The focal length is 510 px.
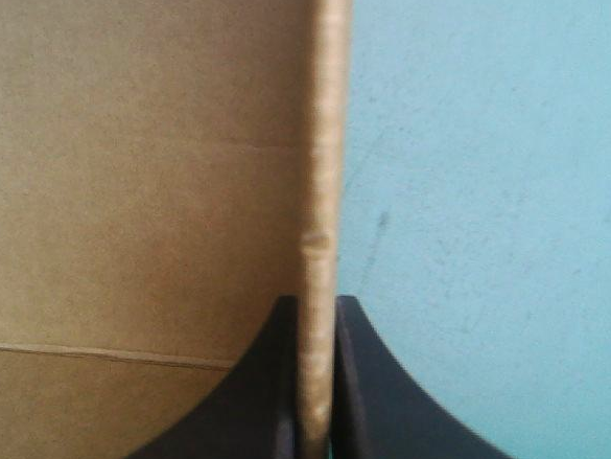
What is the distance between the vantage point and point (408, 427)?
72 mm

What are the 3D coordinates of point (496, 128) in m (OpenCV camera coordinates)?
(0.123, -0.065, 0.330)

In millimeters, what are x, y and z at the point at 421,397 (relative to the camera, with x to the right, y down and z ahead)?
(18, 26, 81)

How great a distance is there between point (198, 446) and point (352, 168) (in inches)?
10.58

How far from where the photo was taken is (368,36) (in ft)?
1.049

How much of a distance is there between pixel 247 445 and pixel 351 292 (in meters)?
0.262

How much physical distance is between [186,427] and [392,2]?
1.016 feet

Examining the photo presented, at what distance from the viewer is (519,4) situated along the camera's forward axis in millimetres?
327

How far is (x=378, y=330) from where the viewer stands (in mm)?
326

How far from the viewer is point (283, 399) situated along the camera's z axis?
0.259 ft

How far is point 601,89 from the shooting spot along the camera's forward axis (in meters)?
0.335

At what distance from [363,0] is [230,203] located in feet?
0.683

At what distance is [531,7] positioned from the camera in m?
0.328

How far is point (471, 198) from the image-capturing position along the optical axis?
1.083ft

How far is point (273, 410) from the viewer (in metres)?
0.076

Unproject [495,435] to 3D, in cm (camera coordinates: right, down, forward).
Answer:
(11.9, 12.9, 33.4)

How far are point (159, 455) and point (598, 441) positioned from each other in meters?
0.360

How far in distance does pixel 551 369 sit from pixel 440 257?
101mm
